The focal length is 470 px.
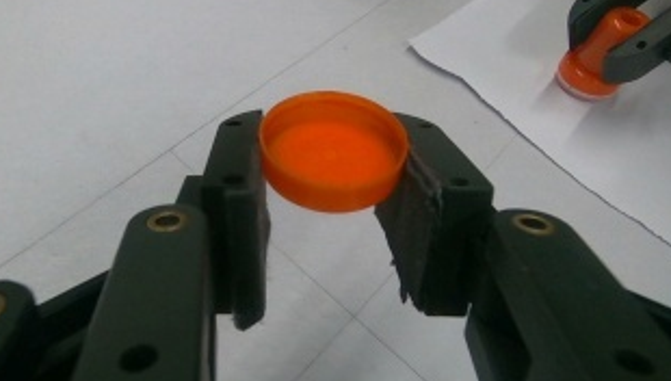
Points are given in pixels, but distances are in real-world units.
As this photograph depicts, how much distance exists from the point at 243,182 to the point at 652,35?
17.5 centimetres

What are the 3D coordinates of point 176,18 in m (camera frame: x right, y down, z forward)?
(-0.076, -0.082, 0.217)

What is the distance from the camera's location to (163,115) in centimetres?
18.4

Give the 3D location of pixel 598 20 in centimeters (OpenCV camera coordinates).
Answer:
(10.6, -6.9, 20.1)

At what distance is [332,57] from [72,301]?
170mm

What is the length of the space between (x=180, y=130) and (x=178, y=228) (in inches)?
4.65

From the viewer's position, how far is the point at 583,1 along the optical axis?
0.204 metres

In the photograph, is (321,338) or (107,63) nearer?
(321,338)

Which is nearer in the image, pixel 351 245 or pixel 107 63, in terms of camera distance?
pixel 351 245

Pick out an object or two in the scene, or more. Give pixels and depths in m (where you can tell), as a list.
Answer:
- stamp (596, 53): 0.201 m
- paper (656, 165): 0.198 m
- round orange cap (332, 150)

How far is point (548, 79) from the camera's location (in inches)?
8.66

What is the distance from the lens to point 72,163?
16.6 centimetres

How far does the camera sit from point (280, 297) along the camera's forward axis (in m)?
0.149

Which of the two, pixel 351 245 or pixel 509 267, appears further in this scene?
pixel 351 245

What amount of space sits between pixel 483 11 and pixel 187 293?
230mm

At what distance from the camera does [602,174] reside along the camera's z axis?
0.631 feet

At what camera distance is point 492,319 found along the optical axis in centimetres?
7.9

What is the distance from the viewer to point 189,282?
2.40 inches
